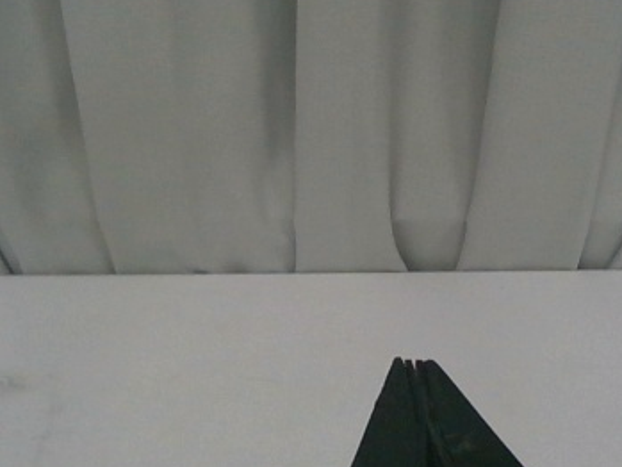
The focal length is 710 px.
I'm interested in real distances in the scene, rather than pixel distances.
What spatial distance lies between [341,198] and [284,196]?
0.042 metres

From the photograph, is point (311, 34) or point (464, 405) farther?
point (311, 34)

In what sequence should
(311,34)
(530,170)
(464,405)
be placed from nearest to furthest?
1. (464,405)
2. (311,34)
3. (530,170)

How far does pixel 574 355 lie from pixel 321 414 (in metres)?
0.182

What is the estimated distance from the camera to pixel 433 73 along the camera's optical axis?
0.462 m

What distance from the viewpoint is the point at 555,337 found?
1.658 feet

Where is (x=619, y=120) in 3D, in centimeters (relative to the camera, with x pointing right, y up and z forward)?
(21.3, 7.8, 48.0)

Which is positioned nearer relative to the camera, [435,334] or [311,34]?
[311,34]

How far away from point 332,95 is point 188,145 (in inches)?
4.22

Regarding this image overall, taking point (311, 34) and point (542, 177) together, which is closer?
point (311, 34)

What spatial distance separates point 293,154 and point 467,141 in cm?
12.3

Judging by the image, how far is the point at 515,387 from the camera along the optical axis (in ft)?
1.531

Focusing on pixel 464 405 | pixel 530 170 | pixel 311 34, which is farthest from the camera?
pixel 530 170

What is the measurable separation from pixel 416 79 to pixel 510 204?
0.122 metres

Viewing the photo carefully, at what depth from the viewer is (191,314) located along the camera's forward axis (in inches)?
21.12

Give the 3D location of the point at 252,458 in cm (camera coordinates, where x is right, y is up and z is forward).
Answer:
(-3.5, -13.3, 42.4)

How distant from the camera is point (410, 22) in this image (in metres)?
0.438

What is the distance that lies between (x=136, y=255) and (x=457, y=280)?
0.254 metres

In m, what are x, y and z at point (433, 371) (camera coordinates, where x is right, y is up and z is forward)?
(0.016, -0.018, 0.094)

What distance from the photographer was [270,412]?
1.494ft

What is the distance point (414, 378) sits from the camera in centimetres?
9.3

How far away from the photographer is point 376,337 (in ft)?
1.674

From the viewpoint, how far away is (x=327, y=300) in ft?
1.795
